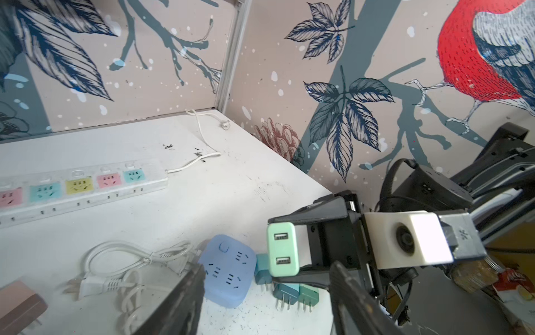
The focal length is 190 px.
Operator: Is the pixel column number of the white square socket block near [51, 187] lower than that of the image's centre column?
Robot: yes
Operator: In the camera image, which way does the gripper travel when it goes straight from the white square socket block near [51, 187] over to the blue socket block near [227, 258]: right or left?
Robot: right
Operator: If you spun the picture half a turn, which of the blue socket block near [227, 258] or the white square socket block near [51, 187] would sit higher in the frame?
Robot: the blue socket block
